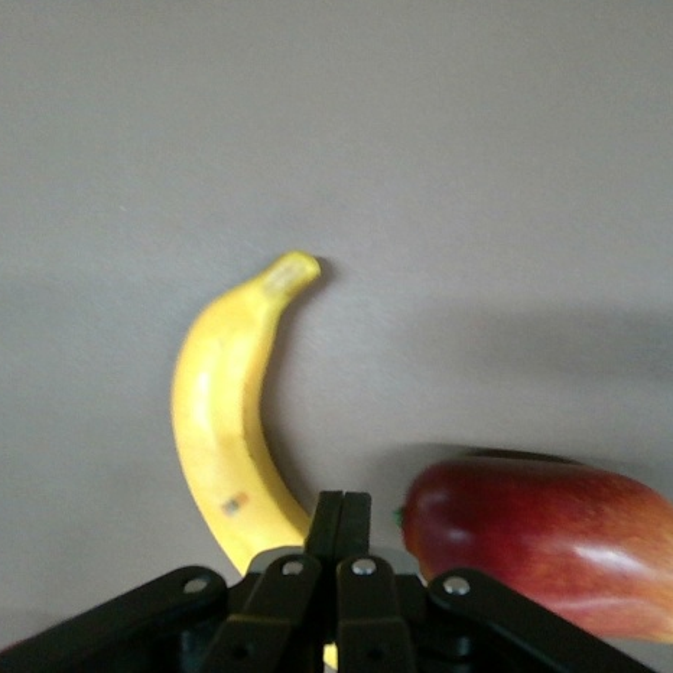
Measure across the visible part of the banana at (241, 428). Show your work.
True size ≈ 12.2 cm
Edge pixels: (235, 566), (248, 280)
Size in pixels = √((248 - 235)² + (566 - 280)²) = 286 px
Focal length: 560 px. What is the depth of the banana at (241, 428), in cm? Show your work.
Distance = focal length · true size / size in pixels = 560 · 12.2 / 286 = 23.9 cm
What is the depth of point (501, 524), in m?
0.198
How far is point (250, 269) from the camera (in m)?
0.270
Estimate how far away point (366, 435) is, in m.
0.260
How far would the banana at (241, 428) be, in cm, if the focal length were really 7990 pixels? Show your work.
Distance = focal length · true size / size in pixels = 7990 · 12.2 / 286 = 340.8 cm
